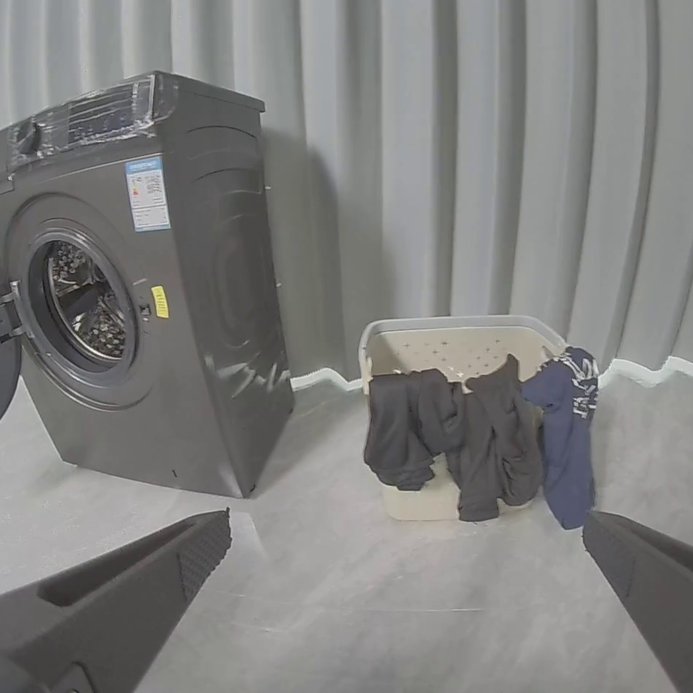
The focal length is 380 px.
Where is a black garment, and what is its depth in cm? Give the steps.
Location: (497, 463)
Edges: (462, 443), (536, 430)
Size in the image = √((536 − 462)² + (443 − 430)²) = 75 px
Actual size ≈ 11.7 cm
Distance from the camera = focal length × actual size / size in the image = 380 × 11.7 / 75 = 59.3 cm
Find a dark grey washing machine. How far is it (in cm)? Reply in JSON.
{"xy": [121, 225], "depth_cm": 51.9}
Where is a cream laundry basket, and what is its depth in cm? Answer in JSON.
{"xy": [463, 346], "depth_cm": 82.8}
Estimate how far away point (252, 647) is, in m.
0.475
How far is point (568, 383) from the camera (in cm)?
56.6
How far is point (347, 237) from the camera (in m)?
1.007
